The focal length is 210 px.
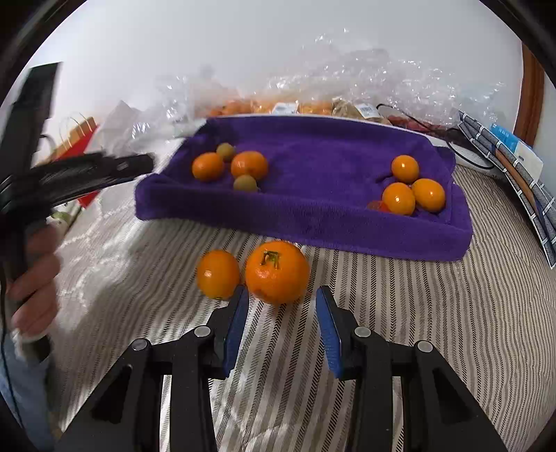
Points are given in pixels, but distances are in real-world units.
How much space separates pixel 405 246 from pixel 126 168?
0.23 meters

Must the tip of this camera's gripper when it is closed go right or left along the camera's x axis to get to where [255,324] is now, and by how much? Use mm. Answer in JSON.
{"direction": "left", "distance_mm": 19}

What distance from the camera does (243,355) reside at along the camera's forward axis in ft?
0.40

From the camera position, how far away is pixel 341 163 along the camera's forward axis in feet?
0.82

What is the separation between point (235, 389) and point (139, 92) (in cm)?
77.2

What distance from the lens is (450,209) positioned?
0.16 meters

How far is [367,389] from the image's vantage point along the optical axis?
4.8cm

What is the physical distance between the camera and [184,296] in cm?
15.4

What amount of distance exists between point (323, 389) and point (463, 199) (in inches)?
8.05

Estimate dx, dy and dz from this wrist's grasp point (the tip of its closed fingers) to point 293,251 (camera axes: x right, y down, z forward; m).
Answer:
(0.006, -0.027, 0.007)

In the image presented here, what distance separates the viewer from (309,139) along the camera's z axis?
29.7 cm

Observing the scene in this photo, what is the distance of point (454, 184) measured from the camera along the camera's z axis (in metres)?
0.17

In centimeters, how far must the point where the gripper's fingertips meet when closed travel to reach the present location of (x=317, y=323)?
3.1

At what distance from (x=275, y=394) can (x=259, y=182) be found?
20.3 centimetres

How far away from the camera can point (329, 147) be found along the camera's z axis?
0.28 metres

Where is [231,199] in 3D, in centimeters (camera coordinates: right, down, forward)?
(-4.2, -3.1, 17.5)

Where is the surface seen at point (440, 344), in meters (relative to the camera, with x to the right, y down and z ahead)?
(0.113, 0.077, 0.107)

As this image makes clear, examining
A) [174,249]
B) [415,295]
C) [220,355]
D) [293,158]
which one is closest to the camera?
[220,355]

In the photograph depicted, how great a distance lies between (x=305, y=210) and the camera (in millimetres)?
158

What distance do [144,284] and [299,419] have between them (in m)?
0.17

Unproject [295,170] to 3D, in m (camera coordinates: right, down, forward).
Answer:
(0.016, -0.077, 0.244)

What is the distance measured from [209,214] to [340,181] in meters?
0.14

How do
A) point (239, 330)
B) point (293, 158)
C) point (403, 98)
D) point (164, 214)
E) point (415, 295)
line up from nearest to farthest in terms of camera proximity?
point (239, 330)
point (415, 295)
point (164, 214)
point (293, 158)
point (403, 98)

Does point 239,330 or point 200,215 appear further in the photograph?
point 200,215

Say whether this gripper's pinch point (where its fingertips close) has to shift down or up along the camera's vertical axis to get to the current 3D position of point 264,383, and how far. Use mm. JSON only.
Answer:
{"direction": "down", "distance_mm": 53}

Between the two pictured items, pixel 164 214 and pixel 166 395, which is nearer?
pixel 166 395

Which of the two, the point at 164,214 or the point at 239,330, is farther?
the point at 164,214
